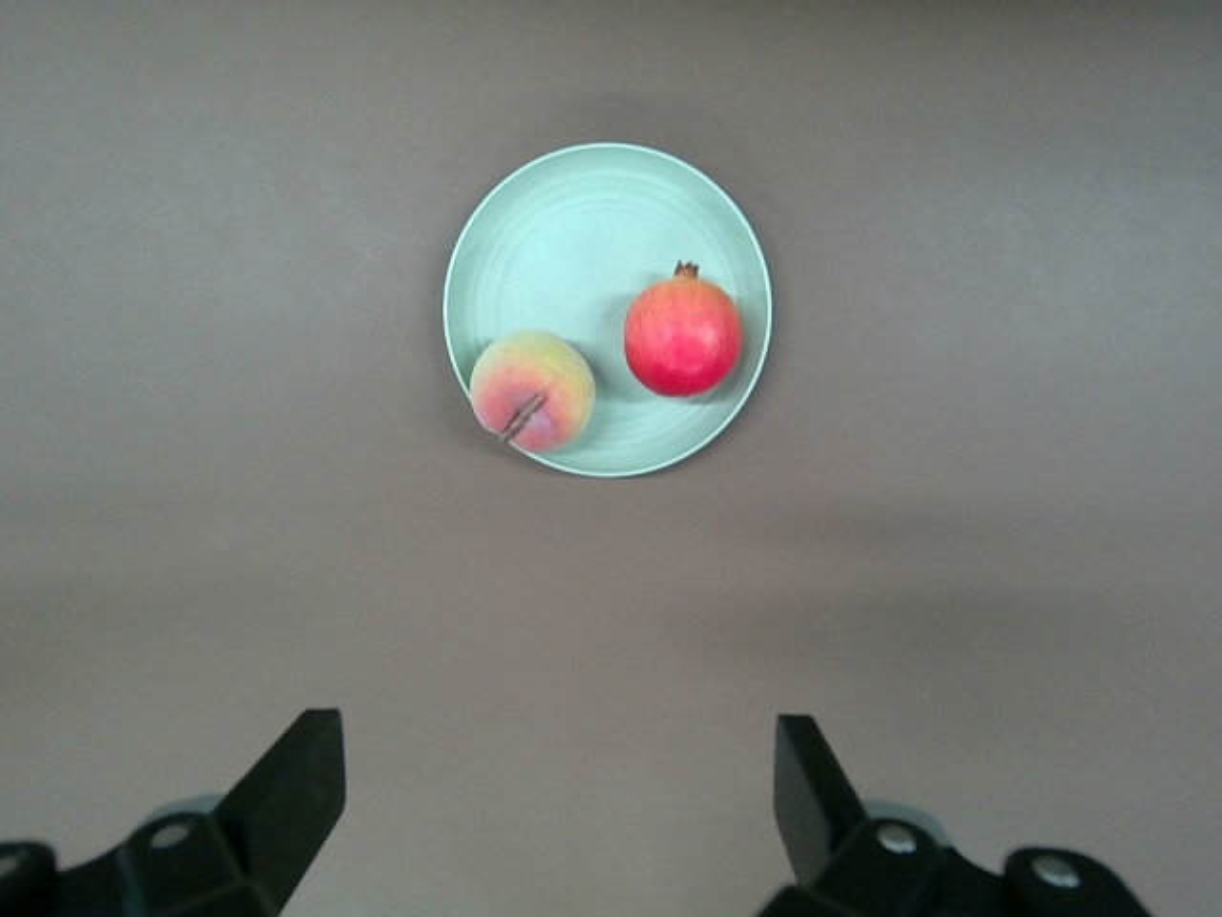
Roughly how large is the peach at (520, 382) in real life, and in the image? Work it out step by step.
Actual size ≈ 8.1 cm
Edges: (476, 361), (589, 417)
Size in pixels = sqrt((589 - 476)^2 + (417 - 361)^2) = 126 px
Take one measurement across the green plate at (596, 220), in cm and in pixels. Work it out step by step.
Actual size ≈ 22.7 cm
Edges: (492, 191), (725, 425)
Size in pixels = sqrt((725 - 492)^2 + (425 - 191)^2) = 330 px
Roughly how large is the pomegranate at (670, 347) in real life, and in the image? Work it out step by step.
Actual size ≈ 7.7 cm
Edges: (639, 379), (725, 293)
Size in pixels = sqrt((725 - 639)^2 + (379 - 293)^2) = 122 px
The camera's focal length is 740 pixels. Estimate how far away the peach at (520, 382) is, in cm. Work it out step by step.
Distance = focal length * actual size / size in pixels = 740 * 8.1 / 126 = 47.6 cm
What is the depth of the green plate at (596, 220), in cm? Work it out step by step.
Distance = focal length * actual size / size in pixels = 740 * 22.7 / 330 = 50.9 cm
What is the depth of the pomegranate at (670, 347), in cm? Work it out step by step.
Distance = focal length * actual size / size in pixels = 740 * 7.7 / 122 = 46.7 cm
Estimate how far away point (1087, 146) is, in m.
0.515
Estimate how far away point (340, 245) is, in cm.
52.5
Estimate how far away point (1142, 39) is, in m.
0.505
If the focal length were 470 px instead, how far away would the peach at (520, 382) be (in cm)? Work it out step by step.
Distance = focal length * actual size / size in pixels = 470 * 8.1 / 126 = 30.2 cm
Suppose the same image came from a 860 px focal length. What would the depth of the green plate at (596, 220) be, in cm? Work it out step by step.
Distance = focal length * actual size / size in pixels = 860 * 22.7 / 330 = 59.2 cm
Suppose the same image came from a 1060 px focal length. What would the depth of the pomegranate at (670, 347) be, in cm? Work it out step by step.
Distance = focal length * actual size / size in pixels = 1060 * 7.7 / 122 = 66.9 cm
